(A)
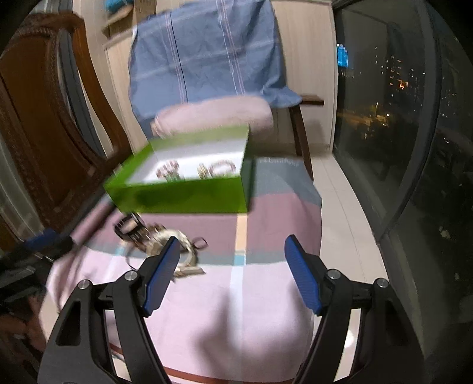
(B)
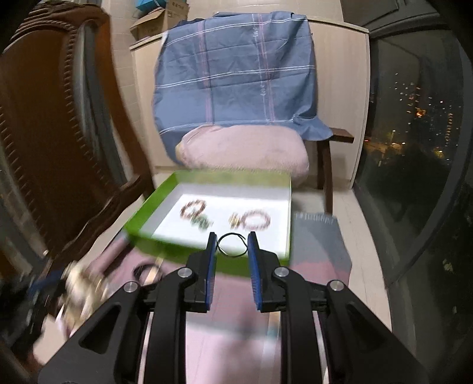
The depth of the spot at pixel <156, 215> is 0.366 meters.
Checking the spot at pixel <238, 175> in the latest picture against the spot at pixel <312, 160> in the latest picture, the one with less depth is the spot at pixel <238, 175> in the latest picture.
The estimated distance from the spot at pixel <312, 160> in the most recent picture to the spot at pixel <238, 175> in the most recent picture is 0.848 meters.
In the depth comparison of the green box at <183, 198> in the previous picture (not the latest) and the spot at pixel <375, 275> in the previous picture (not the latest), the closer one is the green box at <183, 198> in the previous picture (not the latest).
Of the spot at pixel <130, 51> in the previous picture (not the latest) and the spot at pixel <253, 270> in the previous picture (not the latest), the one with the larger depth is the spot at pixel <130, 51> in the previous picture (not the latest).
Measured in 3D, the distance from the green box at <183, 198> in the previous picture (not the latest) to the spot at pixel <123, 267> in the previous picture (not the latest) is 0.152 meters.
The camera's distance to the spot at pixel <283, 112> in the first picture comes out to 1.033 meters.
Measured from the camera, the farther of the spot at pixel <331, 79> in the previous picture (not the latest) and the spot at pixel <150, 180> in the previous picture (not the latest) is the spot at pixel <331, 79> in the previous picture (not the latest).
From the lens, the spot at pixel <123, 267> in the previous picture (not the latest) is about 0.230 meters away.
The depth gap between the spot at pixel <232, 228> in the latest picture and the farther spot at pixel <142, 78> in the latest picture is 0.643 meters.
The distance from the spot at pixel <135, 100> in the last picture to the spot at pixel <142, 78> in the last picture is 0.181 meters.
